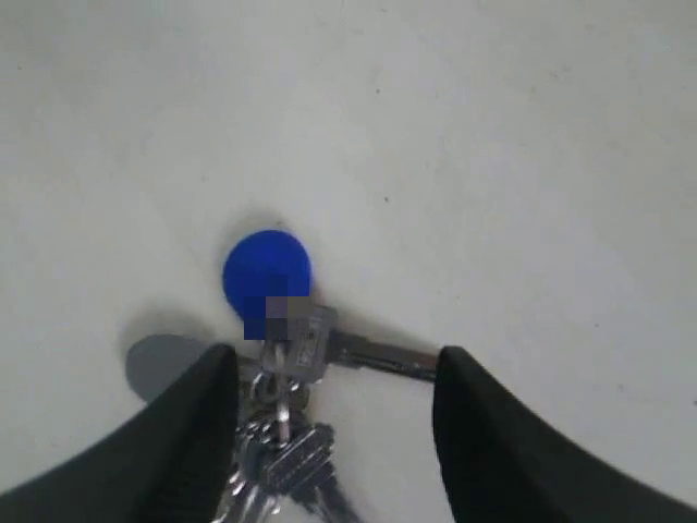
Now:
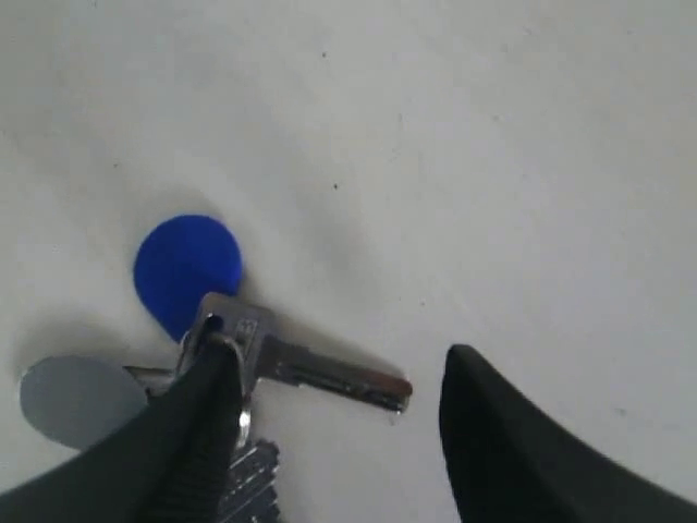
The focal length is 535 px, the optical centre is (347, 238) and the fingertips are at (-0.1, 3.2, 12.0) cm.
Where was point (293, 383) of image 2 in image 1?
[355, 366]
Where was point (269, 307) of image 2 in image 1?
[334, 306]
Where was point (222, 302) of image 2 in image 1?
[294, 304]
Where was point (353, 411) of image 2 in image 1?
[405, 388]
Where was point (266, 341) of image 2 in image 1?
[331, 334]
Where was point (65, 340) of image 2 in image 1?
[163, 322]
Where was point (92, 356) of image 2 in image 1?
[184, 335]
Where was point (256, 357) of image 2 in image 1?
[324, 347]
